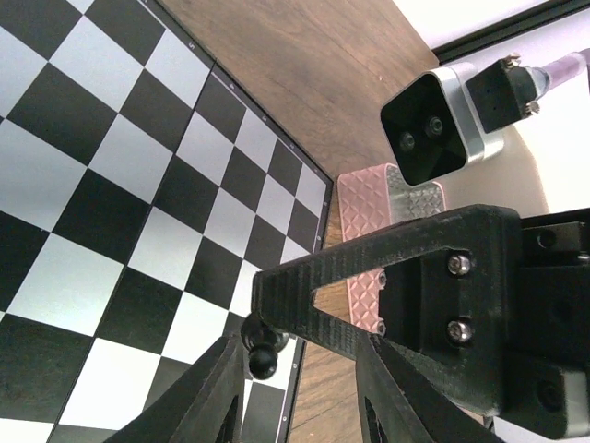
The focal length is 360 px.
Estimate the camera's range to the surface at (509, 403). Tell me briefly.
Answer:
108 mm from the camera.
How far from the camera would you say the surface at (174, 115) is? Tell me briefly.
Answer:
192 mm or so.
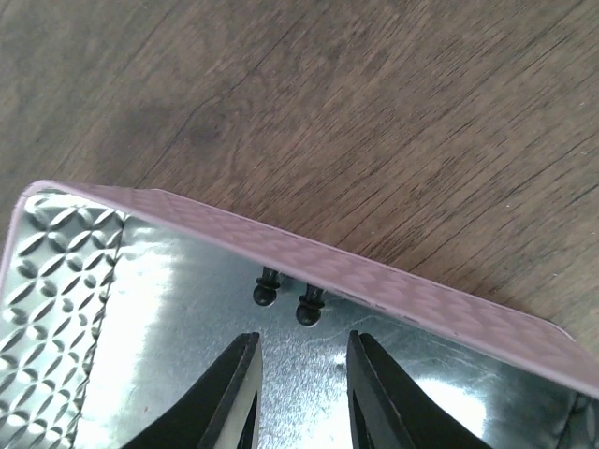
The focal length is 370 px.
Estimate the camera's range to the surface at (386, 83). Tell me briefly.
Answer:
124 mm from the camera.
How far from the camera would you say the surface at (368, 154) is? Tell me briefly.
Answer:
126 mm or so.
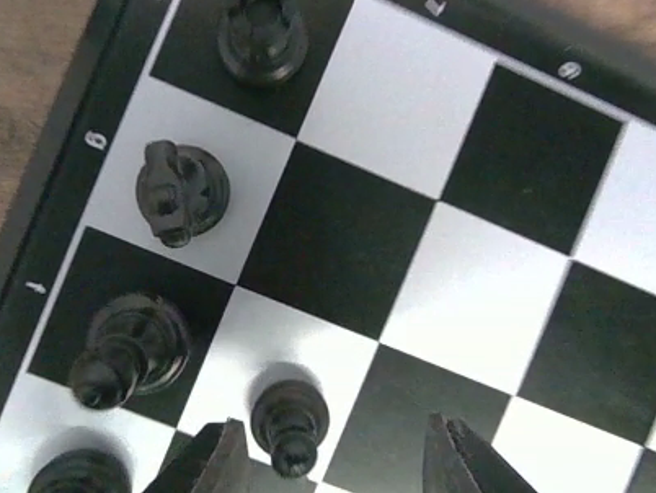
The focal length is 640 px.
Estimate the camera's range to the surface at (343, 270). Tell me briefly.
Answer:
131 mm from the camera.
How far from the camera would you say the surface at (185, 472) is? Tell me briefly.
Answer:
74 mm or so.
